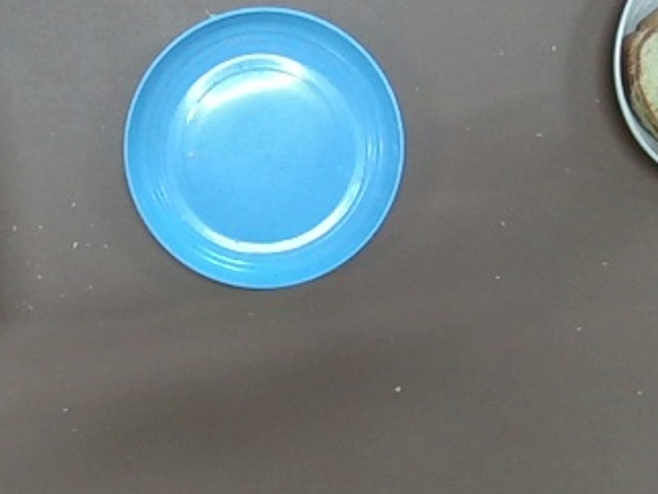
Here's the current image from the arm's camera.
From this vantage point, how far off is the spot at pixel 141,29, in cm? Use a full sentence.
The spot at pixel 141,29 is at a depth of 55.1 centimeters.

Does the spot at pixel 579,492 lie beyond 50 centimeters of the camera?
Yes

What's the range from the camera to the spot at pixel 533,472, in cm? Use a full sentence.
The camera is separated from the spot at pixel 533,472 by 65.2 centimeters.

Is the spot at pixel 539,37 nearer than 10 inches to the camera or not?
No

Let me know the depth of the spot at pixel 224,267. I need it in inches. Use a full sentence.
The spot at pixel 224,267 is at a depth of 22.4 inches.

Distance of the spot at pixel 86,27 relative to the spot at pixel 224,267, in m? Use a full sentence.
The estimated distance from the spot at pixel 86,27 to the spot at pixel 224,267 is 0.199 meters.

